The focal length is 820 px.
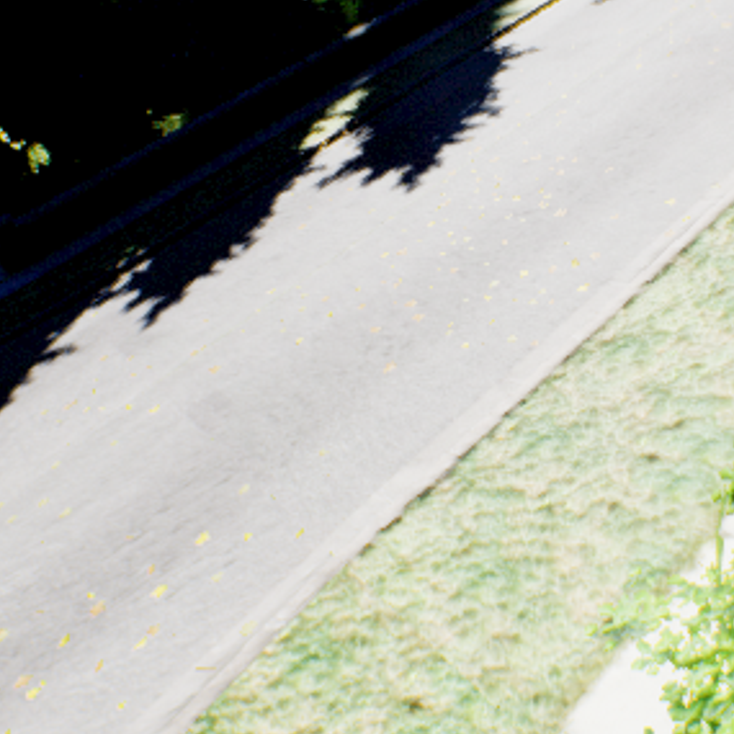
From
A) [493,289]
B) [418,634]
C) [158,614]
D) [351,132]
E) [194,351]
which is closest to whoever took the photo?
[418,634]

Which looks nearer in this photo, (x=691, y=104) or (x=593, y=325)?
(x=593, y=325)

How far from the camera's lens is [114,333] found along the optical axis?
11437mm

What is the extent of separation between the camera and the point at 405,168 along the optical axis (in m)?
11.5

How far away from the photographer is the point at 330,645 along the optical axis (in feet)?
17.1

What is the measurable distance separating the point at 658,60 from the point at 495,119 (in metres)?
2.47

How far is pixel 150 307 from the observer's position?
1162 centimetres

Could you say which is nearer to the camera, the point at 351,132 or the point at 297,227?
the point at 297,227

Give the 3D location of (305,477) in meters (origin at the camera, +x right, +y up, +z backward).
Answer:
(-0.42, -0.81, -6.85)

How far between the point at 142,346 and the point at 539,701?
296 inches

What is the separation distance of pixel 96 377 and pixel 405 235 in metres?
3.93

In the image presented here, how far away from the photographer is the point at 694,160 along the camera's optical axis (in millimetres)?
7805

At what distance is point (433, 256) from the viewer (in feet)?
29.1

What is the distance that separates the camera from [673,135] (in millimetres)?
8469

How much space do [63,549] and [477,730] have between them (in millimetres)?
4567

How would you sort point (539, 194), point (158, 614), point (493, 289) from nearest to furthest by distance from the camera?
point (158, 614), point (493, 289), point (539, 194)

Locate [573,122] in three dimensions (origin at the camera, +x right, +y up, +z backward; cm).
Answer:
(266, 317, -1008)

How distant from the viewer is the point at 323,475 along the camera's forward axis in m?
6.76

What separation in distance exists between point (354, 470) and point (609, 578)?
2544 millimetres

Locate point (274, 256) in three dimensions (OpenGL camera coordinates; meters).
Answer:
(-1.14, 1.49, -11.07)

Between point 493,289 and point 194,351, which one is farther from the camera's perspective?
point 194,351

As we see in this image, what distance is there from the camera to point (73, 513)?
8139 mm

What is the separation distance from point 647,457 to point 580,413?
2.32ft
